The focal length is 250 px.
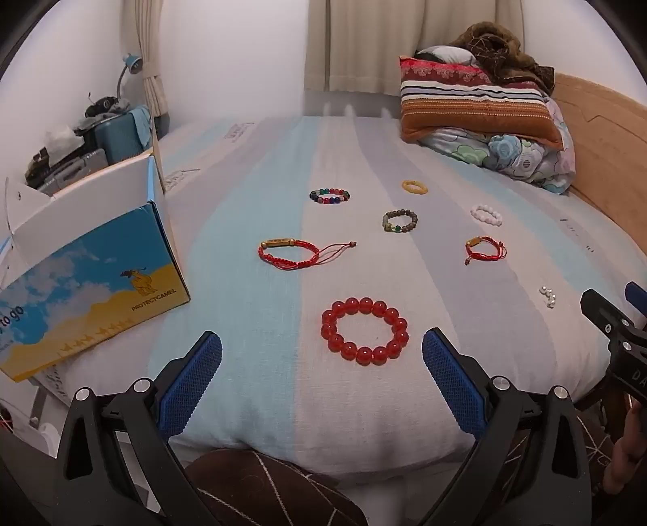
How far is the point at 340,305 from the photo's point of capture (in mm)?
236

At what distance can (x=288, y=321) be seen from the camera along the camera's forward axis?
0.751 feet

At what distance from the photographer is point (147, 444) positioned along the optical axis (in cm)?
3.8

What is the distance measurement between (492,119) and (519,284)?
73.4cm

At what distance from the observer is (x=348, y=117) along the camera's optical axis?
1106 millimetres

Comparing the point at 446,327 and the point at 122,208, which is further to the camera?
the point at 122,208

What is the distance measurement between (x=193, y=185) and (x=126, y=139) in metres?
0.82

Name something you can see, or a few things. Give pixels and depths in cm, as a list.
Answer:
- striped bedspread (251,283): 26.3 cm

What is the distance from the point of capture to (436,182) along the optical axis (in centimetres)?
53.6

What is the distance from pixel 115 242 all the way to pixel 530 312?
448mm

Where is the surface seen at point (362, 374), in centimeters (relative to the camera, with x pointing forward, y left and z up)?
(19.0, -3.4, -8.9)

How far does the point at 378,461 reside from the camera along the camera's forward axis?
146 millimetres

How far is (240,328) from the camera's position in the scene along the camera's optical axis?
0.22m

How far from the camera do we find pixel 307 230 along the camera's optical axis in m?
0.34

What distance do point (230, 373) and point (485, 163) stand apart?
103.6cm

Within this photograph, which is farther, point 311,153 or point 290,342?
point 311,153

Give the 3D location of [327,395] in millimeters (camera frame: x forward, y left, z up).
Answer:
(179, -4, -102)

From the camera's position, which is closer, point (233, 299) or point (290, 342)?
point (290, 342)
